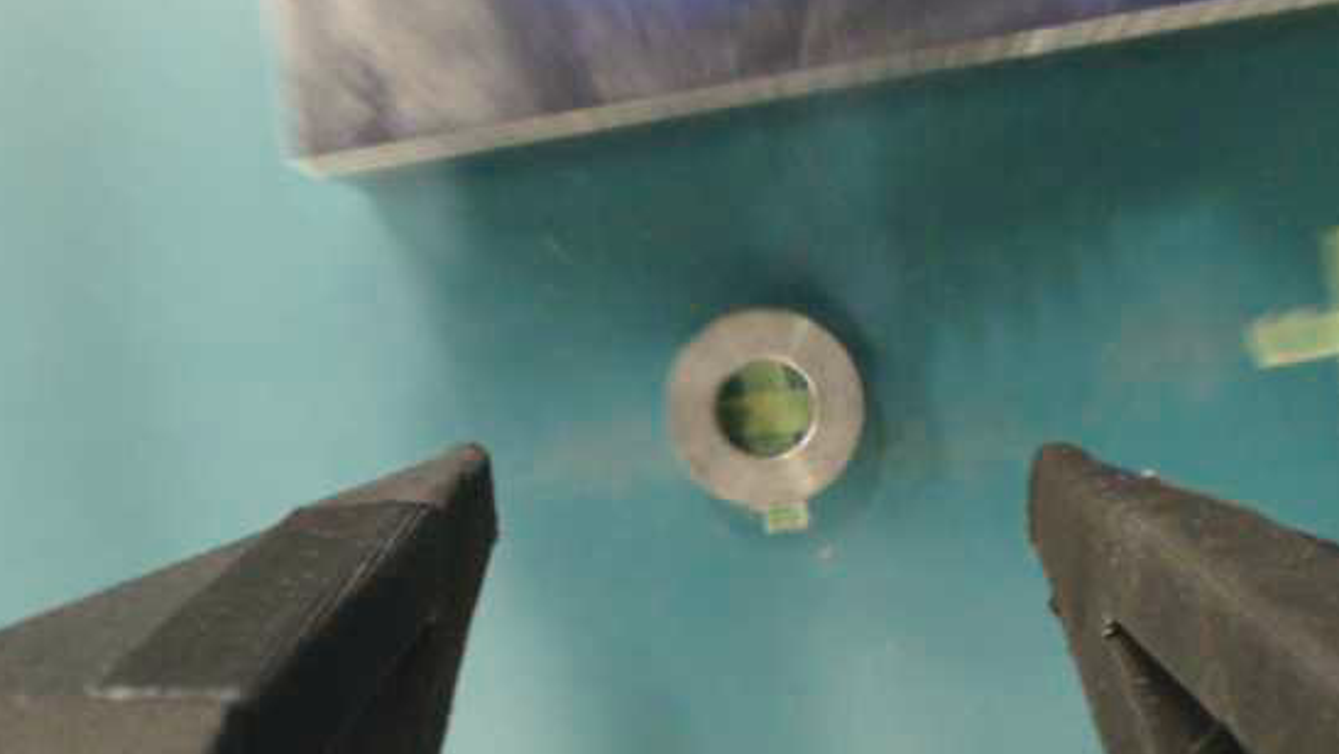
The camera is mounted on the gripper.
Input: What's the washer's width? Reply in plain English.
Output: A grasp on the washer requires a jaw opening of about 0.9 in.
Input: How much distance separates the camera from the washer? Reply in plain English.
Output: Judging by eye, the washer is 7.5 in from the camera.
